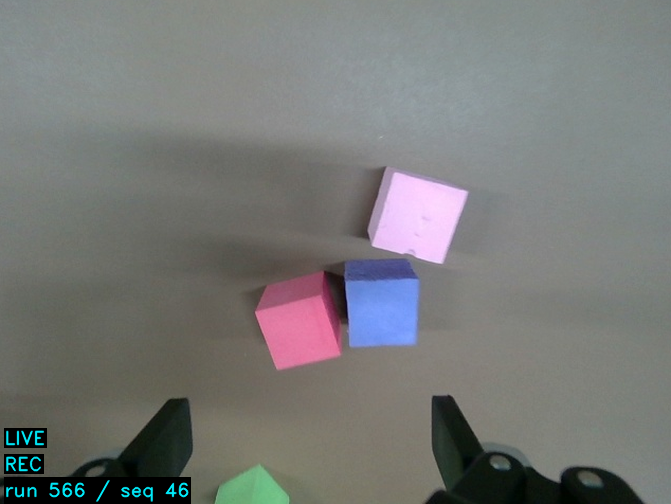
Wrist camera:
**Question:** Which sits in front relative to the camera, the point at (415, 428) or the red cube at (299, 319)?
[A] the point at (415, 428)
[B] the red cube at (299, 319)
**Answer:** [B]

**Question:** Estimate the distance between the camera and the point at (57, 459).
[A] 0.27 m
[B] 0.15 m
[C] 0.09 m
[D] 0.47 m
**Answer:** [D]

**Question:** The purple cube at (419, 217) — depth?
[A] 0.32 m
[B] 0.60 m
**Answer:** [A]

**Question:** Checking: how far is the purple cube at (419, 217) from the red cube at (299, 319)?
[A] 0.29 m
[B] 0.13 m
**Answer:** [B]

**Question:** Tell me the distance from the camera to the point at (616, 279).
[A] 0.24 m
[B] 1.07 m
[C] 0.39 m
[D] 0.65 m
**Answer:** [C]

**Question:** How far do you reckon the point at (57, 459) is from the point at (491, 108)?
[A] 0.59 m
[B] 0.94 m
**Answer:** [A]

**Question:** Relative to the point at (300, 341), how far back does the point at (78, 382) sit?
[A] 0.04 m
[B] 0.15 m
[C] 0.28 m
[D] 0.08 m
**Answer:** [D]

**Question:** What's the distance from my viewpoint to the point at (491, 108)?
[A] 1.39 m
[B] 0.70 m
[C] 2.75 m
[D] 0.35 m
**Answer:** [D]

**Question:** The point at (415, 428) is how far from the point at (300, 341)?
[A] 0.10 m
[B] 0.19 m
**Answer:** [B]

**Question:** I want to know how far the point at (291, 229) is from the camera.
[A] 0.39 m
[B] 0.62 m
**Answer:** [A]

